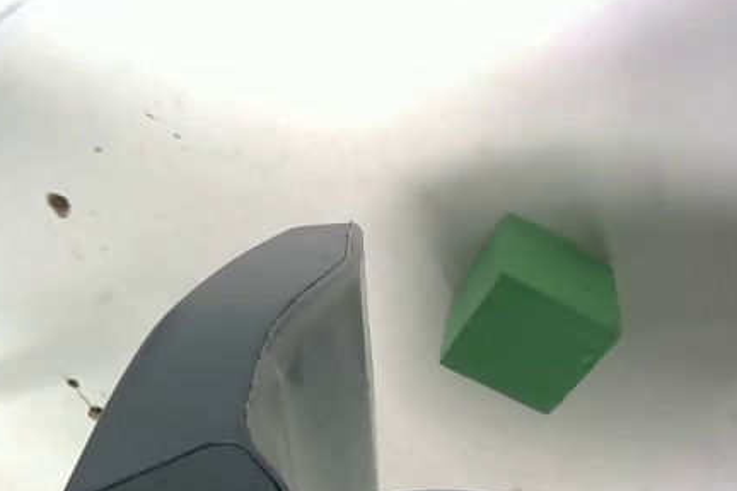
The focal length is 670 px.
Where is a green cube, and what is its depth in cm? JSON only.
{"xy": [534, 317], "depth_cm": 19.3}
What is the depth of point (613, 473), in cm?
27.4
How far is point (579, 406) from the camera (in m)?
0.26
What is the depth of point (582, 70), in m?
0.19
